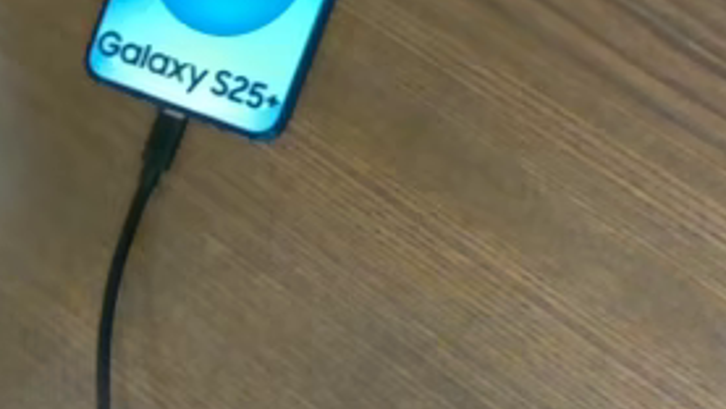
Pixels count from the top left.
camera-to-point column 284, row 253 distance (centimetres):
28.2
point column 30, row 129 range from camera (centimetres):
29.4
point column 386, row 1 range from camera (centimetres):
28.4
